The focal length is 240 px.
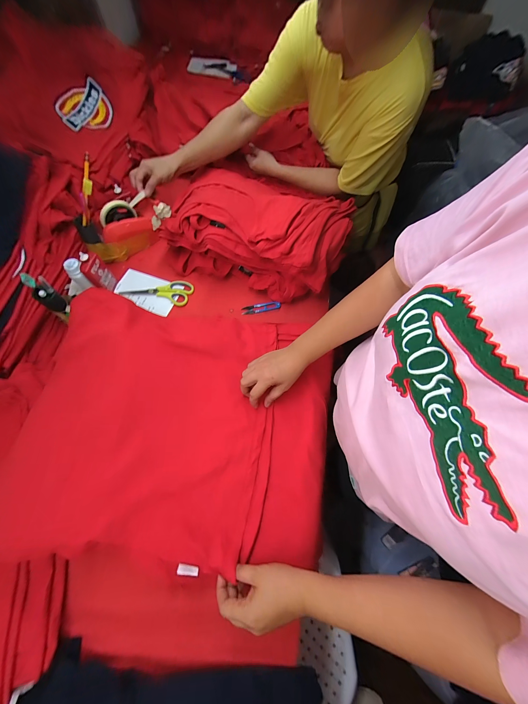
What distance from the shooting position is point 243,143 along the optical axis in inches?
28.86

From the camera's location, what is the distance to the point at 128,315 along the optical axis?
534 mm

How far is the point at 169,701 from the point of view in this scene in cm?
39.4

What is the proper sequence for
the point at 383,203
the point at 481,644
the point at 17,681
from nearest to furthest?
the point at 481,644 < the point at 17,681 < the point at 383,203

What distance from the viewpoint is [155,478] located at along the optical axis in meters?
0.46

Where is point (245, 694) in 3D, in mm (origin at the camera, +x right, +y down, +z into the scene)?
(-33, 609, 434)

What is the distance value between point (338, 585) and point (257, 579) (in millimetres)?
121

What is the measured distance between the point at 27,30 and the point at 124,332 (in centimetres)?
91.3

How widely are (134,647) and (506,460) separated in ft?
2.03

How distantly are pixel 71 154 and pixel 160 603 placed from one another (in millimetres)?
1041

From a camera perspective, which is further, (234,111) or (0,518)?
(234,111)

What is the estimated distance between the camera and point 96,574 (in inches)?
17.62

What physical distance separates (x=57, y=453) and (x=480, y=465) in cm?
63.0

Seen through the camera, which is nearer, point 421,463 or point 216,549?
point 421,463

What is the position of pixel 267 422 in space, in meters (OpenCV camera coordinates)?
(0.007, 0.151, 0.525)

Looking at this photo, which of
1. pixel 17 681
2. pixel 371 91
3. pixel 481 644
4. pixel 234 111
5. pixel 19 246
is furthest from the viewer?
pixel 234 111

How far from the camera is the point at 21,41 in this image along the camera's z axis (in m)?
0.68

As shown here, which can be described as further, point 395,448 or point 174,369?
point 174,369

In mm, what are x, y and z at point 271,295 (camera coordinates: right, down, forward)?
(20, -150, 646)

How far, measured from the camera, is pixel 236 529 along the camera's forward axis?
44.3 cm

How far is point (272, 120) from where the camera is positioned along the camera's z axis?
0.74 meters

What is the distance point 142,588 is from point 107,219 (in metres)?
0.80

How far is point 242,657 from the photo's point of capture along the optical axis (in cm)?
40.7
